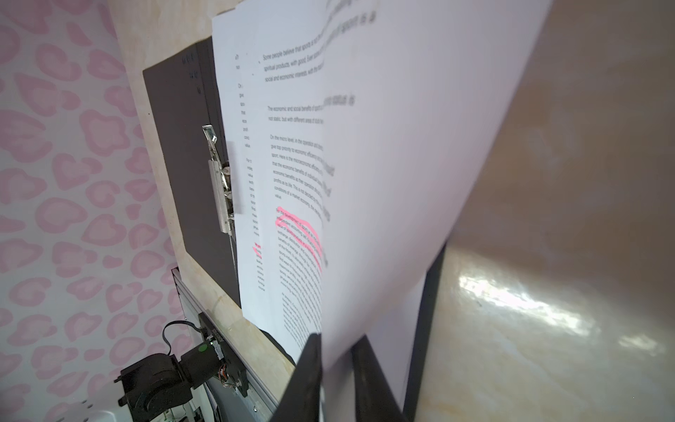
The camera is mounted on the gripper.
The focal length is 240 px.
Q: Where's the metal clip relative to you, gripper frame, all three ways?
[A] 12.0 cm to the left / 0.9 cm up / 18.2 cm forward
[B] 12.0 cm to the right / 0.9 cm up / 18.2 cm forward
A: A
